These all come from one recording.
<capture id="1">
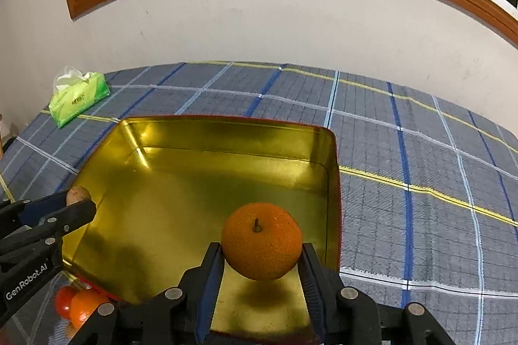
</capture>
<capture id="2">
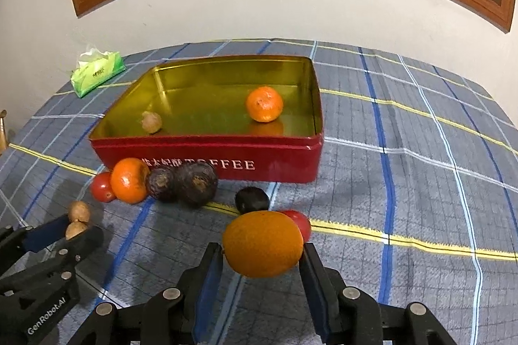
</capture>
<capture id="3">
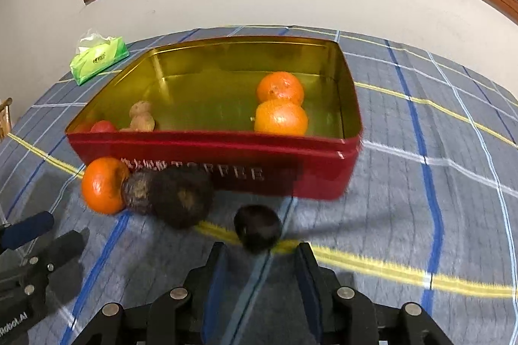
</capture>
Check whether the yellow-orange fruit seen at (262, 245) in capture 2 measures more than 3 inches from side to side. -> No.
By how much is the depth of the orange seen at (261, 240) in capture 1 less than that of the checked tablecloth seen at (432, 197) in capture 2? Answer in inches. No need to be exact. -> 3 inches.
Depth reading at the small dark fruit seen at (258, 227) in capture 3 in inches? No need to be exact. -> Around 5 inches.
